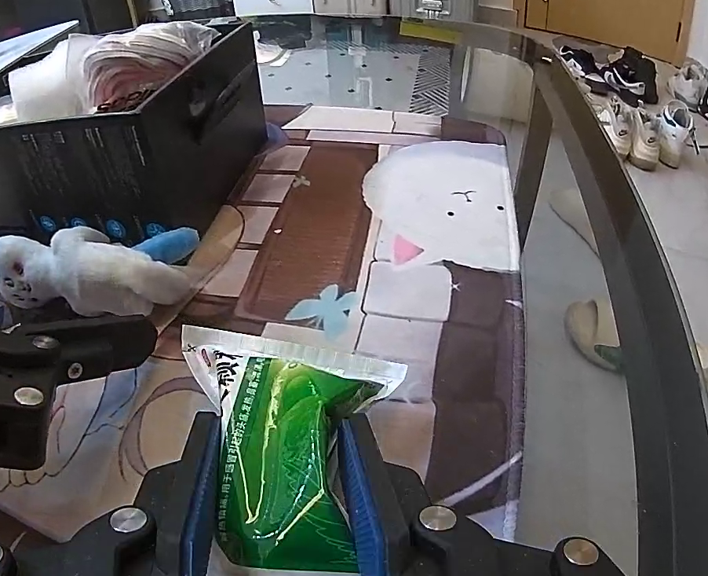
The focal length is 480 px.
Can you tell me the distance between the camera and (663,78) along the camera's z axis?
1.603 meters

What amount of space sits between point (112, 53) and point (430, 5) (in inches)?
68.90

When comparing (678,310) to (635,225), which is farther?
(635,225)

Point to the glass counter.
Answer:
(611, 239)

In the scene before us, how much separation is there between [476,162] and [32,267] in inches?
8.85

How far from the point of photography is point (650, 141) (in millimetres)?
1035

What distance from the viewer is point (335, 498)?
100 millimetres

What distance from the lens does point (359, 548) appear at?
0.086 meters

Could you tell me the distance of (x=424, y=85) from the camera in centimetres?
36.5

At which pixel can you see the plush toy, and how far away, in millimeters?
(93, 274), 150 millimeters

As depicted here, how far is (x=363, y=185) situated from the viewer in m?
0.237

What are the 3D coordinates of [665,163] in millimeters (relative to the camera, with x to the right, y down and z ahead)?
(868, -345, 1095)

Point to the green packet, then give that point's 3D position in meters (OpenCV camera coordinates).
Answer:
(297, 459), at (-0.012, 0.039, 0.105)

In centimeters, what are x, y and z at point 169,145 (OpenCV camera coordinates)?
(-6.8, -5.5, 16.8)

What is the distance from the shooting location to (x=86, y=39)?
0.189 metres

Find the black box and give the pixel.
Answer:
[101,160]

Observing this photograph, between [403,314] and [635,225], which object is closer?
[403,314]

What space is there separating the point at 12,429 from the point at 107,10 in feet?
8.084

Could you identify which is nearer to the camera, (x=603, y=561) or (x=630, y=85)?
(x=603, y=561)

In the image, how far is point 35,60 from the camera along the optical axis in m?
0.242

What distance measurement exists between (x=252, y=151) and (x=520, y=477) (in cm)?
20.6
